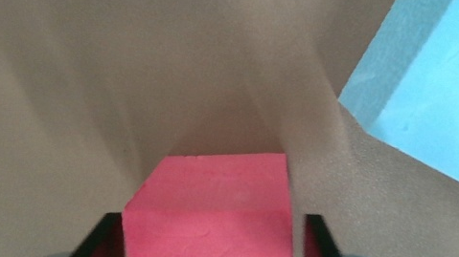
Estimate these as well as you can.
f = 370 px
[INFO] the light blue block seen at [443, 86] left/right of gripper: right
[INFO] up-down alignment to the light blue block seen at [443, 86], tool frame (cm; positive means down): -7
[INFO] the pink block seen at [207, 223] fingertip range (cm): 4
[INFO] the light blue block seen at [443, 86] depth (from camera) (cm): 11
